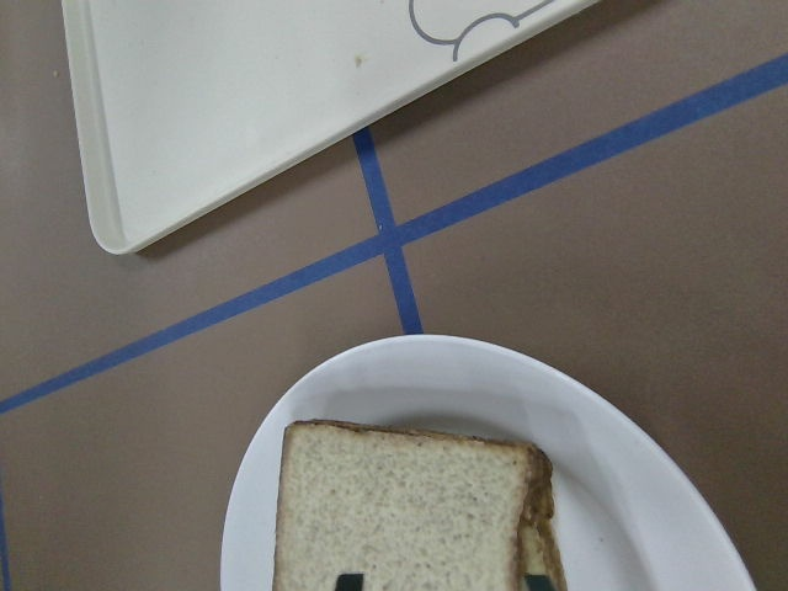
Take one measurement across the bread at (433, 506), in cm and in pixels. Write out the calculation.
True size ≈ 11.2 cm
Edges: (278, 506), (553, 506)
Size in the image = 553 - 278 = 275 px
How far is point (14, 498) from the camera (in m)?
0.438
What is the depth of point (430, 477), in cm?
20.7
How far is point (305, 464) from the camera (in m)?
0.237
